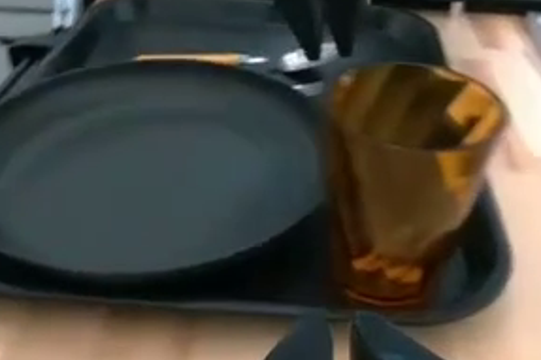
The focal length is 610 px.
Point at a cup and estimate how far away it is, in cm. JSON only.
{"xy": [419, 117], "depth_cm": 33.4}
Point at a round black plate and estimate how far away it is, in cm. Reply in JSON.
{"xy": [134, 174], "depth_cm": 42.9}
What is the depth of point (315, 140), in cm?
44.6
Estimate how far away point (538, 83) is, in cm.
57.9
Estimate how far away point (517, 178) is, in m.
0.455
